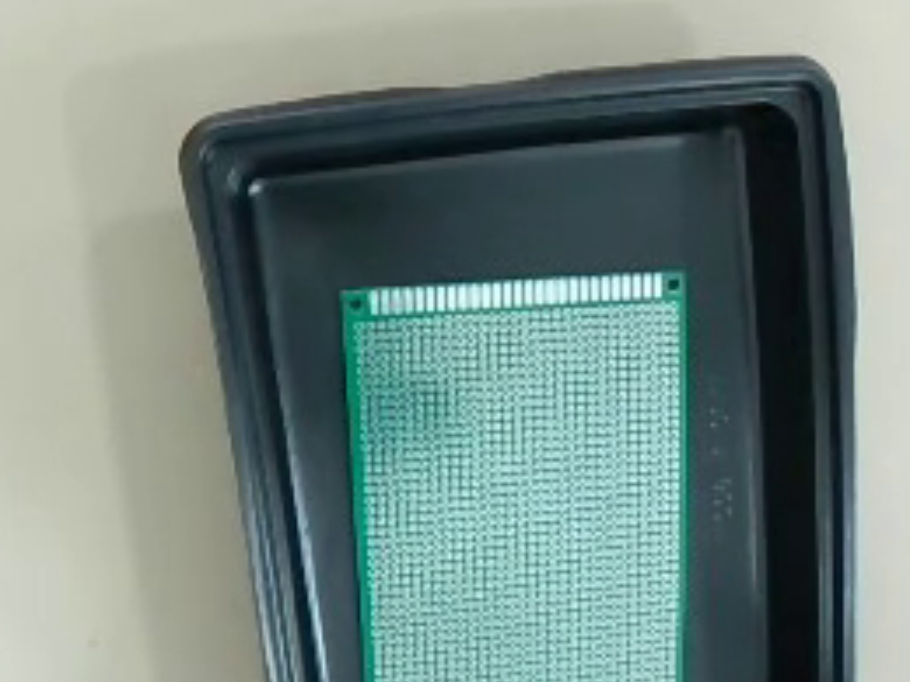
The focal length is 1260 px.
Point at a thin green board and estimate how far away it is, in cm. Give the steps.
Position in the image: (512, 403)
Opposite edges: (358, 532), (683, 513)
Span in pixels = √((683 − 358)² + (532 − 513)²) = 326 px
Physical span ≈ 7.8 cm
Distance = focal length × physical span / span in pixels = 1260 × 7.8 / 326 = 30.1 cm
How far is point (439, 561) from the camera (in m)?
0.293
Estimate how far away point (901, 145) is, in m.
0.273
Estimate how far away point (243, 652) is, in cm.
30.1
